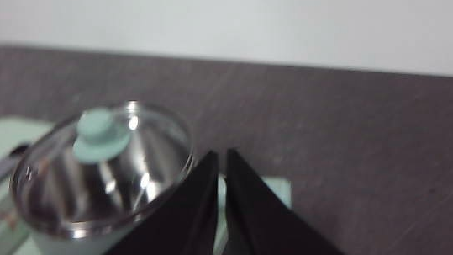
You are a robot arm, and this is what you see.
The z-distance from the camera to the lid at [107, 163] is 32 cm.
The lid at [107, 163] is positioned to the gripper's left.
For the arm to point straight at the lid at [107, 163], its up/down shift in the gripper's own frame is 12 cm down.
